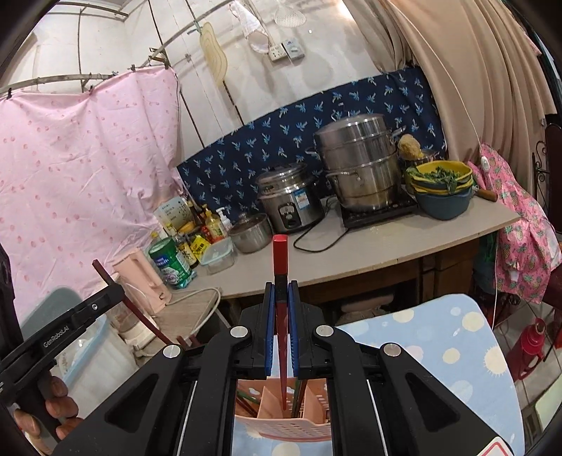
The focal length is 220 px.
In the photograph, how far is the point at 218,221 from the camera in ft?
3.567

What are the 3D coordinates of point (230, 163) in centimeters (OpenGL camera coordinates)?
(-27.6, 38.6, -110.5)

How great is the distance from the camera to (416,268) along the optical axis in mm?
663

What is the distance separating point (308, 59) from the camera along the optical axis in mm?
861

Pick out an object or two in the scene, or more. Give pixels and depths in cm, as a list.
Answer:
- bright red chopstick (280, 256): 10.7 cm
- blue dotted cloth (439, 337): 30.4 cm

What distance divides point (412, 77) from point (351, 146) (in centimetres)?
62.0

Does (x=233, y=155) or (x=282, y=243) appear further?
(x=233, y=155)

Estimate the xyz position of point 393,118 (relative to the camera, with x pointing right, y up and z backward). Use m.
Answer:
(0.528, 0.562, -0.830)

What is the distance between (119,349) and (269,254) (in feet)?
2.048

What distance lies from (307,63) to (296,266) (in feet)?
3.361

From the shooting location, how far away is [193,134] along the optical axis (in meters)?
1.148

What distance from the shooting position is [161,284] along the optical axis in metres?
0.672

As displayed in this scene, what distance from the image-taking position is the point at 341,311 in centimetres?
107.7

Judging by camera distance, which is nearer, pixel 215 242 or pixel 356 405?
pixel 356 405

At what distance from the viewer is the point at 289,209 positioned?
0.851 m

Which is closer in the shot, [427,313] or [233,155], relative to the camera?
[427,313]

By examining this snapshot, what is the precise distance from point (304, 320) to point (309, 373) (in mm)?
26

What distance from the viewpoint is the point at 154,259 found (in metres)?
0.784
